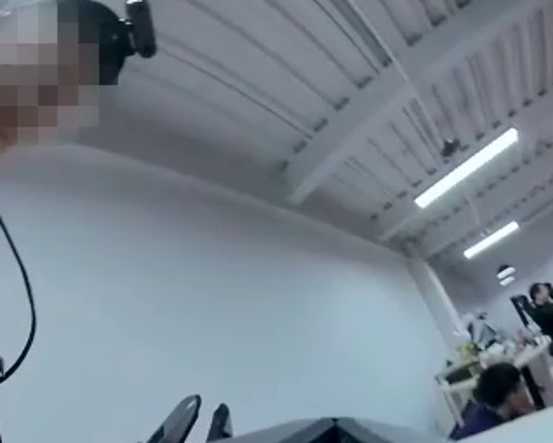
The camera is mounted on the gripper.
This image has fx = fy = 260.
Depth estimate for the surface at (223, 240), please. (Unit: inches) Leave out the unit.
71.8

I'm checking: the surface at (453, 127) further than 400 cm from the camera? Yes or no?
No.

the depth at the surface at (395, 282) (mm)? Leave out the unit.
3358

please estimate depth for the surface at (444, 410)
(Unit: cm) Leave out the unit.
202.0

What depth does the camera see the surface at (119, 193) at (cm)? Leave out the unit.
152.9

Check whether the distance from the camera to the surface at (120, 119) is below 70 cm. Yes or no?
No.

